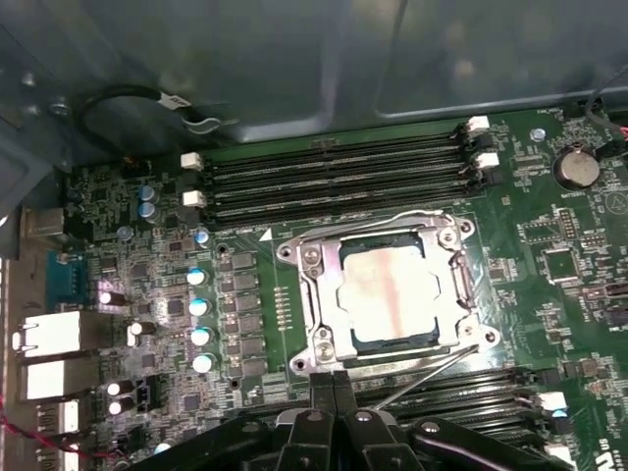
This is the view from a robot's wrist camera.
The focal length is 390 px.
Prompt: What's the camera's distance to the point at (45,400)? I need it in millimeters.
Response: 165 mm.

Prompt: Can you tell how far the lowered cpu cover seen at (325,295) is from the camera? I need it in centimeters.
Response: 19.0 cm or so.

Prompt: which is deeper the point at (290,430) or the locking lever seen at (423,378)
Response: The locking lever seen at (423,378), it's more distant.

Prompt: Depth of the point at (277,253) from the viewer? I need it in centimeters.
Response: The camera is 19.8 cm from the point at (277,253).

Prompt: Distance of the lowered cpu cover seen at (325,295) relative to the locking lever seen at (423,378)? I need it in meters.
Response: They're about 0.061 m apart.

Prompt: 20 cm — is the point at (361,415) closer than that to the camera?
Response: yes

